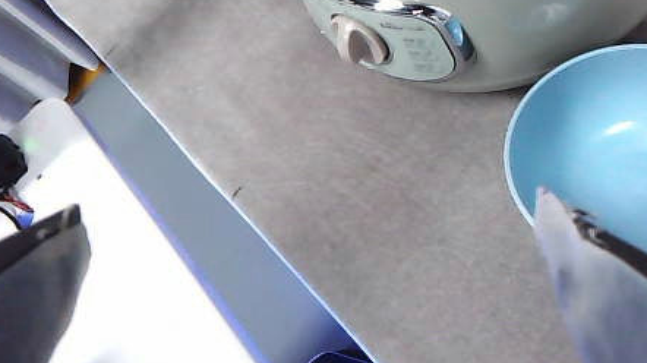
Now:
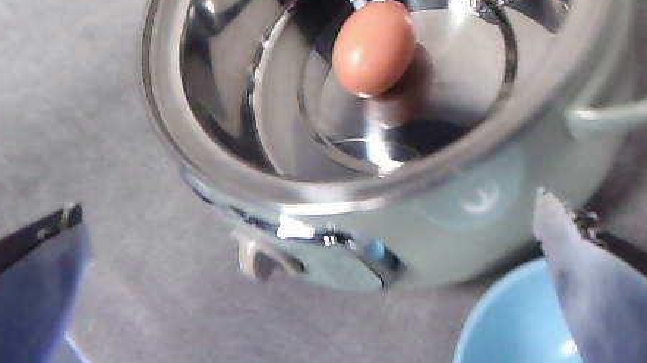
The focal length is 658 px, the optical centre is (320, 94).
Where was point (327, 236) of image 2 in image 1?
[413, 9]
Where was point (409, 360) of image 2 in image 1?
[469, 156]
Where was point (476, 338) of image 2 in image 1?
[531, 112]
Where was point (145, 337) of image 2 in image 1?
[243, 140]
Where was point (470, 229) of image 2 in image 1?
[536, 13]
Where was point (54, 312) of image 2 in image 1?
on the gripper
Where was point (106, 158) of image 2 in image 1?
[213, 7]
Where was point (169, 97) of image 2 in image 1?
out of view
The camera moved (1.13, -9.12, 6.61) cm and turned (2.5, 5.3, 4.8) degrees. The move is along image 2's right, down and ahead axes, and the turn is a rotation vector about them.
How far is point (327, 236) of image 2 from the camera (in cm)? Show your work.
Same point in image 1: (413, 9)
Lens distortion: small
With the camera's turn undone = (413, 9) rotated by (-2.5, -5.3, -4.8) degrees = (345, 34)
Parallax in y = 34 - 236 = -202 px
Pixels from centre = 34 - 94 = -60 px
Depth = (focal length * move down - pixels from centre * move ahead) / parallax = (658 * (-9.12) - (-60) * 6.61) / (-202) = (-6000.96 - (-396.6)) / (-202) = -5604.36 / (-202) = 27.7 cm
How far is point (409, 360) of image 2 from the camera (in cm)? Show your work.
Same point in image 1: (469, 156)
Lens distortion: small
With the camera's turn undone = (469, 156) rotated by (-2.5, -5.3, -4.8) degrees = (413, 174)
Parallax in y = 174 - 360 = -186 px
Pixels from centre = 174 - 94 = 80 px
Depth = (focal length * move down - pixels from centre * move ahead) / parallax = (658 * (-9.12) - 80 * 6.61) / (-186) = (-6000.96 - 528.8) / (-186) = -6529.76 / (-186) = 35.1 cm
